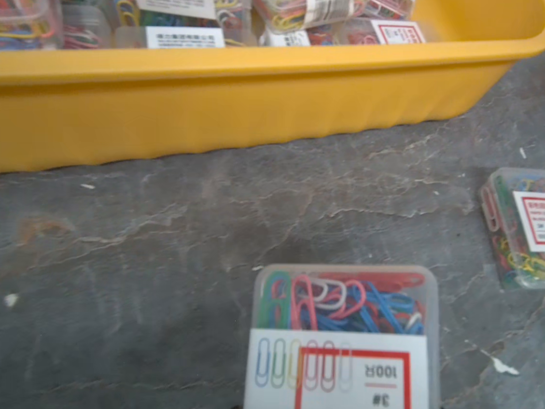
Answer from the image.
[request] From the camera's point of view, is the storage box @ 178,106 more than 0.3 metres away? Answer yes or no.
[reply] No
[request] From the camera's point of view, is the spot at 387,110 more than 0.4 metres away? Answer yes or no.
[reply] No
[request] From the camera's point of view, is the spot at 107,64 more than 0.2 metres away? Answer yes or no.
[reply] No
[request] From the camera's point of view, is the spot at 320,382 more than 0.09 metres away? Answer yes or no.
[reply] No
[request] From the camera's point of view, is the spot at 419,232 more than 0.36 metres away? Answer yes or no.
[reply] No
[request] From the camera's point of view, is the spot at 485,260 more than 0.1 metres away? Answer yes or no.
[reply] Yes
